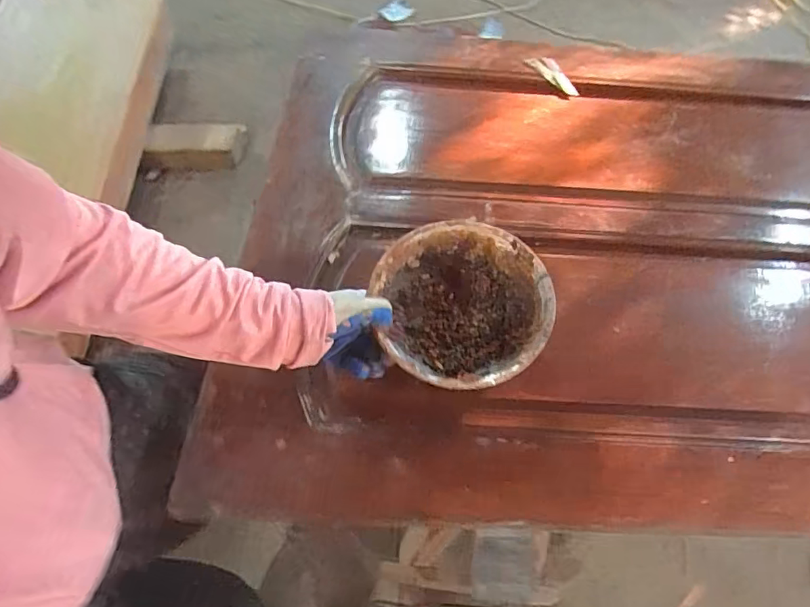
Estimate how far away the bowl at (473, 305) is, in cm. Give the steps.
Endpoints: (367, 290), (555, 291)
Physical size ≈ 22.4 cm
Apparent size = √((555 - 367)² + (291 - 290)²) = 188 px
Focal length ≈ 500 px
Depth = focal length · physical size / apparent size = 500 · 22.4 / 188 = 59.6 cm
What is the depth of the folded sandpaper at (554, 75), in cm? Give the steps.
Endpoints: (532, 58), (579, 95)
Physical size ≈ 10.6 cm
Apparent size = √((579 - 532)² + (95 - 58)²) = 60 px
Depth = focal length · physical size / apparent size = 500 · 10.6 / 60 = 88.3 cm
